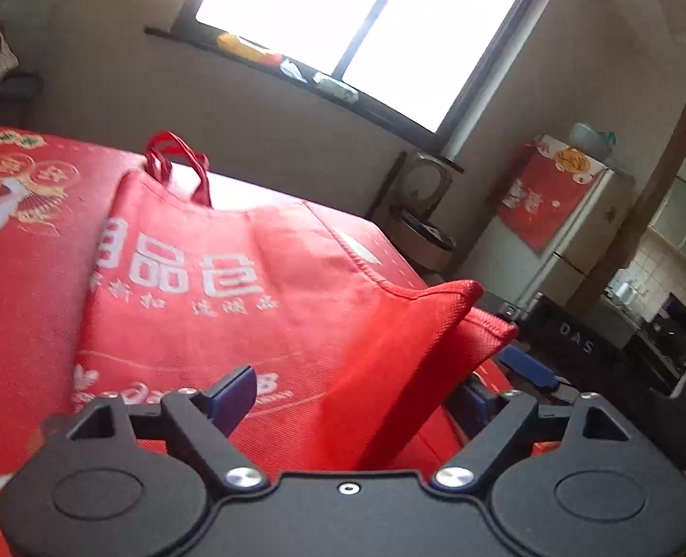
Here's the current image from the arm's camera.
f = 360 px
Of the pair the spot at (184,444) and the spot at (314,156), the one farther out is the spot at (314,156).
Relative to the camera, the spot at (509,224) sits at a depth of 1.72 metres.
The real-world distance between the spot at (561,121) and the spot at (519,144) is approximately 0.39 metres.
From the lens, the spot at (537,46) is about 1.44 metres away.
The distance from the camera to the spot at (519,144) is 1.73 metres.
Looking through the camera, the spot at (561,121) is about 1.73 metres away.
From where the picture was taken, the spot at (87,181) is about 0.37 metres away.
